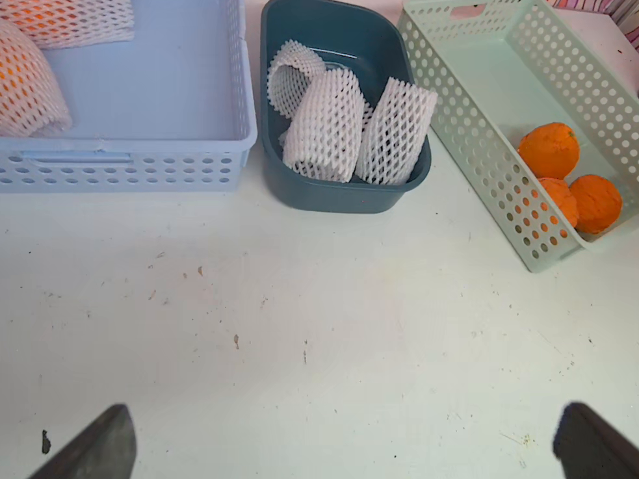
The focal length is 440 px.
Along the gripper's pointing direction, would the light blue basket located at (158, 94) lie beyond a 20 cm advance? Yes
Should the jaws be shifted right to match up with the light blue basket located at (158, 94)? No
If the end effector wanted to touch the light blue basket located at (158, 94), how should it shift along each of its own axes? 19.1 cm left, 3.7 cm down, 37.5 cm forward
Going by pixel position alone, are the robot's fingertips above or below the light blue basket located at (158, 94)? Below
